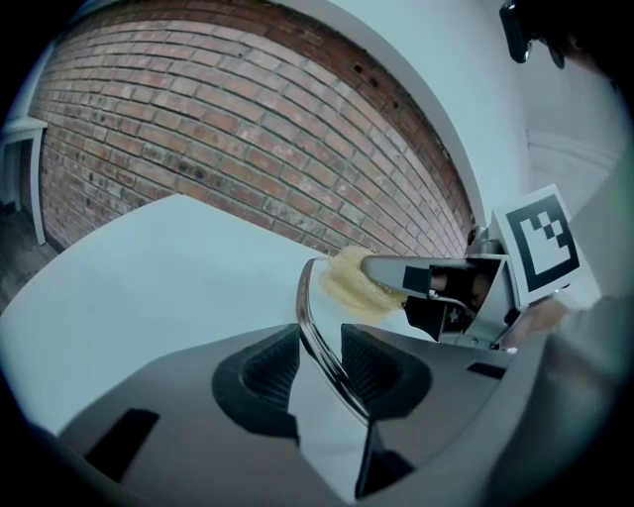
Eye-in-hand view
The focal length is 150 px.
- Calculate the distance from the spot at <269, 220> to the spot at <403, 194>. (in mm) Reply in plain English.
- The spot at <269, 220> and the spot at <403, 194> are 563 millimetres apart.
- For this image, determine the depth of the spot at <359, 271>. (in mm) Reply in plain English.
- The scene depth at the spot at <359, 271> is 166 millimetres.
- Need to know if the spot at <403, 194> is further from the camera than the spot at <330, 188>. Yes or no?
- Yes.
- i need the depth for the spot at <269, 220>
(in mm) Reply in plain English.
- Relative to the camera, the spot at <269, 220> sits at a depth of 489 millimetres.
